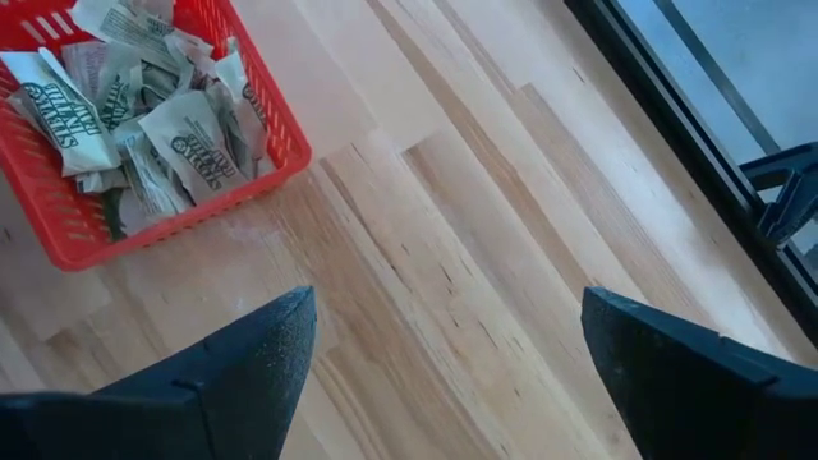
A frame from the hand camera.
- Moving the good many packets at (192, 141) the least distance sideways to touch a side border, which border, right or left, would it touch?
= left
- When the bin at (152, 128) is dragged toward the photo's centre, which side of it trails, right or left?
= left
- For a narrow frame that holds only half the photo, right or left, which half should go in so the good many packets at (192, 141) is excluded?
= right
